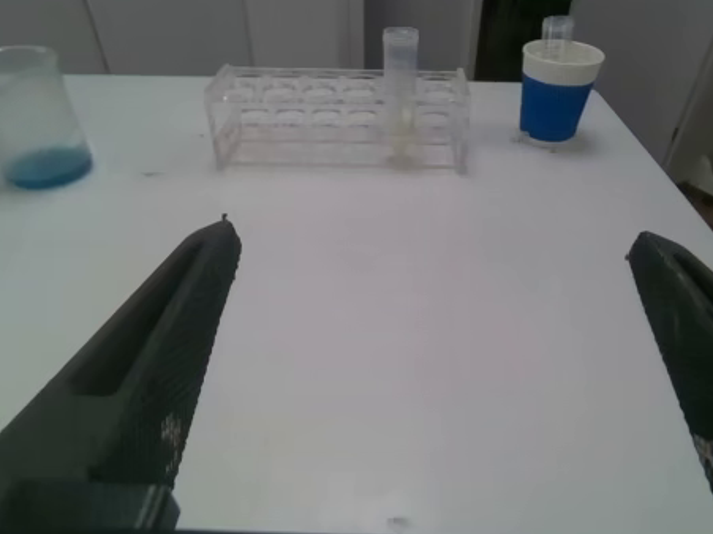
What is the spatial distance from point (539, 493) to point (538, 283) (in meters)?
0.158

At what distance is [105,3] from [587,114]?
1275mm

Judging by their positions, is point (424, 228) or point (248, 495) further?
point (424, 228)

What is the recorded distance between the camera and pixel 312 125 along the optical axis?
502mm

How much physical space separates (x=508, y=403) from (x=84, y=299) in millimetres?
289

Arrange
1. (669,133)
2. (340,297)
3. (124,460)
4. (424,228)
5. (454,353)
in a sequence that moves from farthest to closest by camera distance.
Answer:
(669,133) → (424,228) → (340,297) → (454,353) → (124,460)

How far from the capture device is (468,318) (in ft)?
1.109

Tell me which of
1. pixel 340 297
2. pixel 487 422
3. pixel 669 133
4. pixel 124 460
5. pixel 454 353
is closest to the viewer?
pixel 124 460

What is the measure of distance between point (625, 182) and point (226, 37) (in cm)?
120.4

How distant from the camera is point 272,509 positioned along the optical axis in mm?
247

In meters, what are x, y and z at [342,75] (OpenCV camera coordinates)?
(-0.013, -0.194, 0.521)

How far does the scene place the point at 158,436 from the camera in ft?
0.272

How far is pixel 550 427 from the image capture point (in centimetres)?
27.4

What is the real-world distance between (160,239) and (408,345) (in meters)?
0.220

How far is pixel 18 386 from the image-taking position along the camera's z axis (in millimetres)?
309

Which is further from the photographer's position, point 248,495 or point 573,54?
point 573,54

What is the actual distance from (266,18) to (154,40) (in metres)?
0.328

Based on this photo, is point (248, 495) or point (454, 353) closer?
point (248, 495)

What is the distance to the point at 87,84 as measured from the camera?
2.226 feet

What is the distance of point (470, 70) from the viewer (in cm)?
121.2

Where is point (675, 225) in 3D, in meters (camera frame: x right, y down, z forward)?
(0.269, -0.035, 0.412)

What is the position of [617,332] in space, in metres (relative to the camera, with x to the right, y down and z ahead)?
(0.171, 0.043, 0.323)

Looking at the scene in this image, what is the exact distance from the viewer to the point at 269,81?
0.518m
